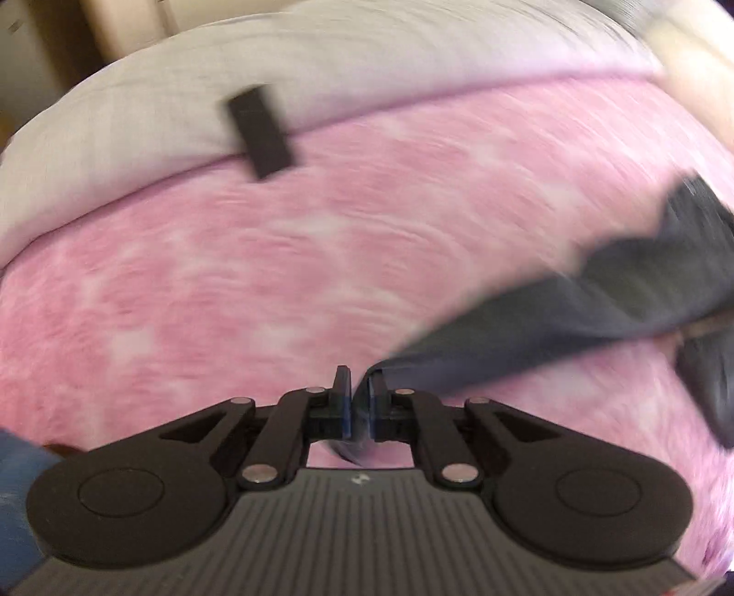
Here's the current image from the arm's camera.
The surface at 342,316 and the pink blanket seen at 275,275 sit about 9.8 cm from each other.
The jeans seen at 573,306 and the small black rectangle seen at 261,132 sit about 46.4 cm from each other.
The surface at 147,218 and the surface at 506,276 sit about 50.1 cm from each other.
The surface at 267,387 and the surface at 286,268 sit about 13.4 cm from each other.
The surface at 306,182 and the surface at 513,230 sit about 27.4 cm from each other.
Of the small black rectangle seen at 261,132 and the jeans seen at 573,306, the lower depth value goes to the jeans.
